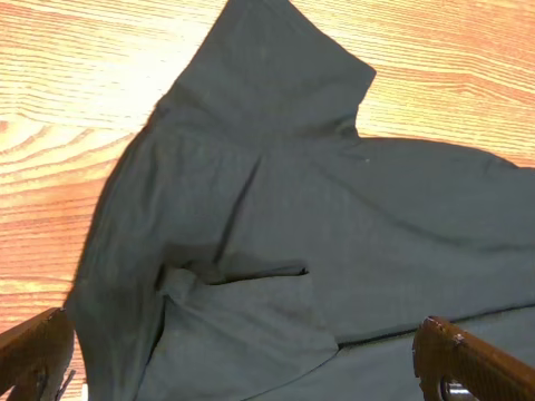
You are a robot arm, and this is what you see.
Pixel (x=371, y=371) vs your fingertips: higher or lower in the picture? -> Pixel (x=371, y=371) is lower in the picture.
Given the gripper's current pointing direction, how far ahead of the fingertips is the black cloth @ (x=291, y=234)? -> About 224 millimetres, forward only.
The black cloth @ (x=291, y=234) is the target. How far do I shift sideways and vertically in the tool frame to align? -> Shift 43 millimetres right and 107 millimetres down.
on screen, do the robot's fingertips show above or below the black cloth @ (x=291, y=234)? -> In the photo, the robot's fingertips are below the black cloth @ (x=291, y=234).
